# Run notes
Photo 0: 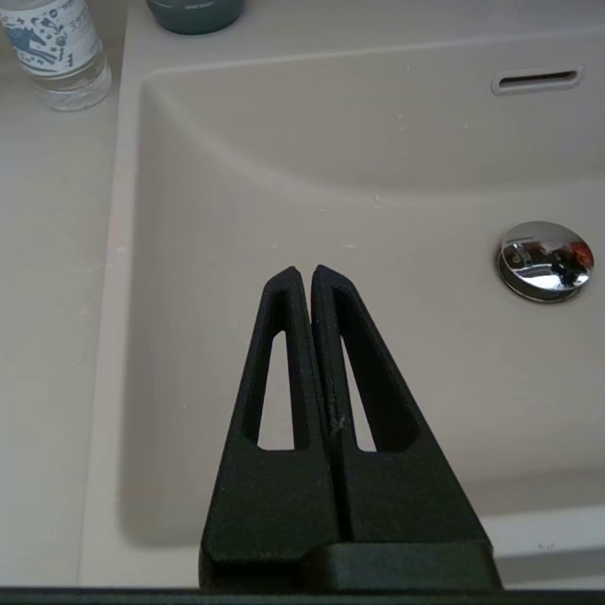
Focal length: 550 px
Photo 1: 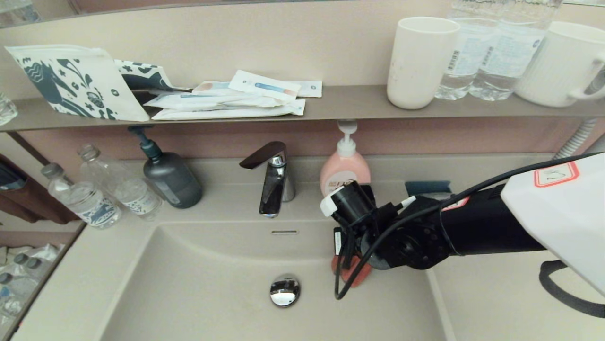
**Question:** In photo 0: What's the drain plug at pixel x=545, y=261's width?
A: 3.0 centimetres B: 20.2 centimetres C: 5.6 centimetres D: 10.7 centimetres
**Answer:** C

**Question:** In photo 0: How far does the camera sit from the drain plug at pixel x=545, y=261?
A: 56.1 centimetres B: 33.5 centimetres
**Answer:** B

